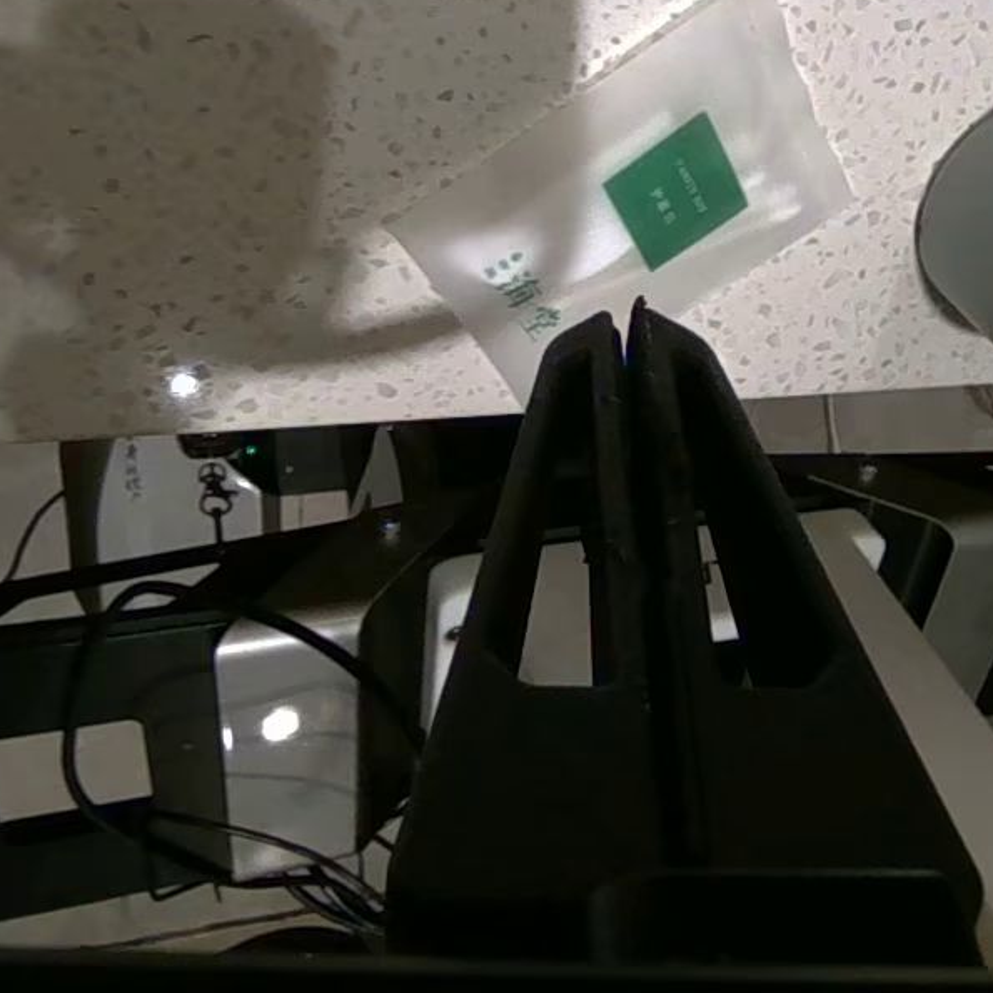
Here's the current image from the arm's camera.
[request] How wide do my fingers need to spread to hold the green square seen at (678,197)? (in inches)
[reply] It measures about 1.1 inches.
